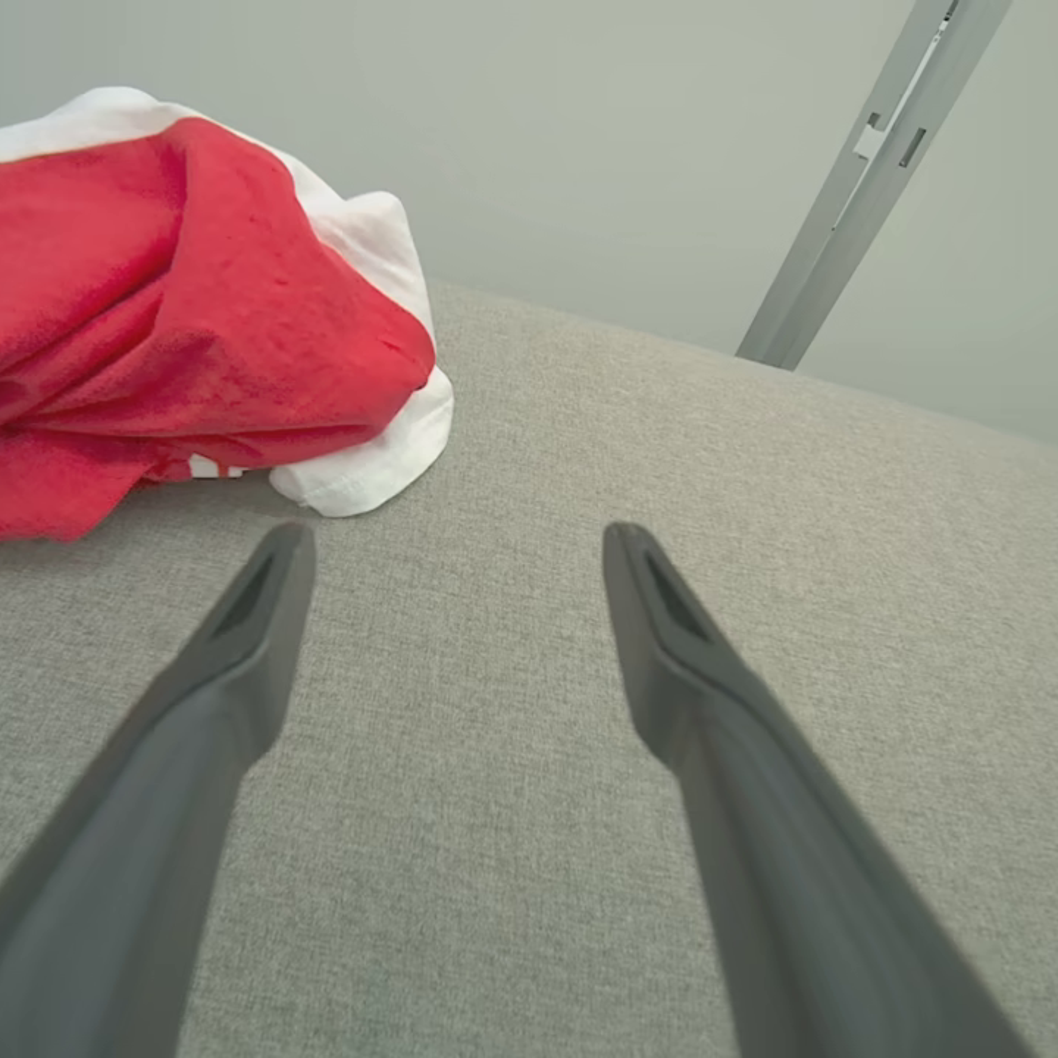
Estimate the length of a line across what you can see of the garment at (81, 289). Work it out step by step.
Actual size ≈ 13.8 cm
Opposite edges: (66, 104), (100, 520)
Apparent size = √((100 − 66)² + (520 − 104)²) = 417 px
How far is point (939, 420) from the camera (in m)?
0.492
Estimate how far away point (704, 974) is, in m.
0.187
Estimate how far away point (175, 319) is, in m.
0.198
